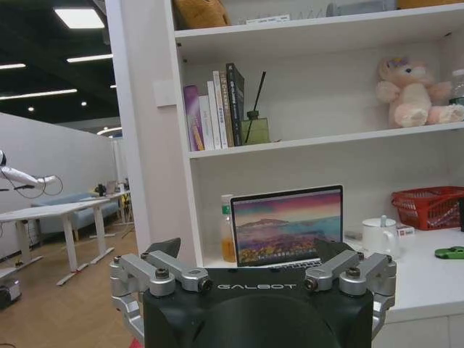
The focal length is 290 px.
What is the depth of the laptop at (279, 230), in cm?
79.0
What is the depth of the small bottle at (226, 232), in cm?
88.8
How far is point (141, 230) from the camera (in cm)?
107.3
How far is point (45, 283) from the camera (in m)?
2.942
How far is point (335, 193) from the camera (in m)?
0.752
